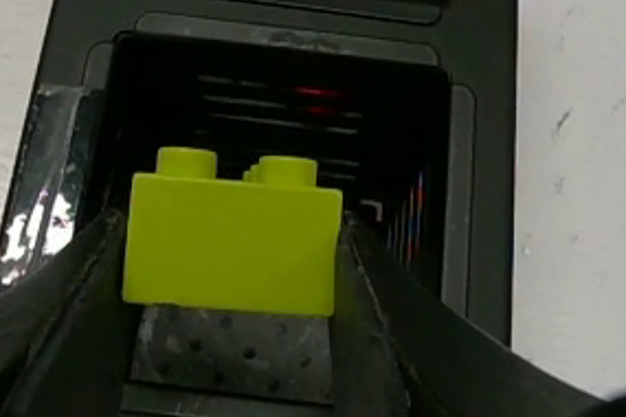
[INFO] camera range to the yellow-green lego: 12.7 centimetres
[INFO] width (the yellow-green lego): 1.9 centimetres
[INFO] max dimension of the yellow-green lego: 3.1 centimetres
